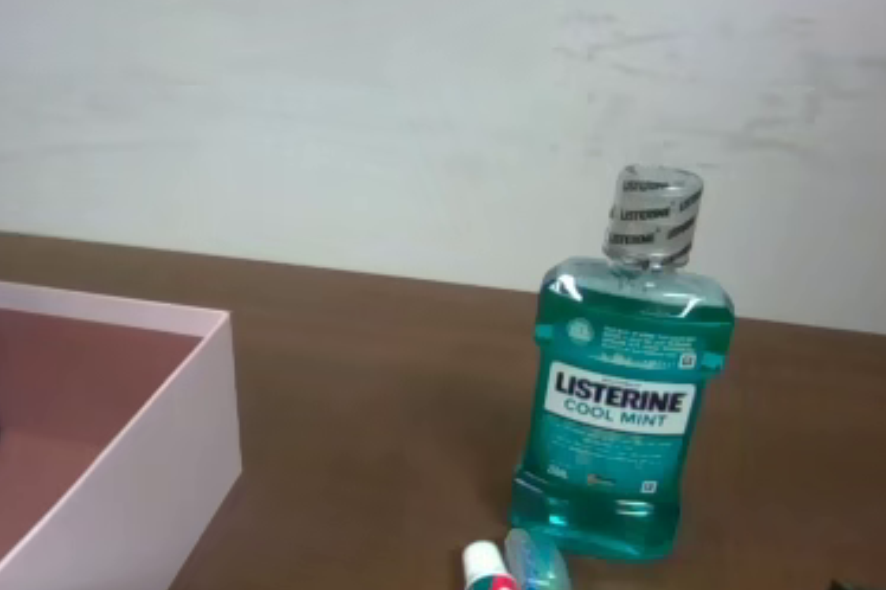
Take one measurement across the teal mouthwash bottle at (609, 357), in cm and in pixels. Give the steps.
Actual size ~ 7.0 cm
Edges: (541, 346), (714, 375)
Size in pixels = sqrt((714 - 541)**2 + (375 - 346)**2) = 175 px
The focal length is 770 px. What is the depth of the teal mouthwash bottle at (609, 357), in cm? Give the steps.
Depth = focal length * actual size / size in pixels = 770 * 7.0 / 175 = 30.8 cm
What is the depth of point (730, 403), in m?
0.486
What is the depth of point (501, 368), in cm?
51.4
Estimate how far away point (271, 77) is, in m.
0.588
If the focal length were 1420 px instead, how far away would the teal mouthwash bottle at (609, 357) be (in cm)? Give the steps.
Depth = focal length * actual size / size in pixels = 1420 * 7.0 / 175 = 56.8 cm
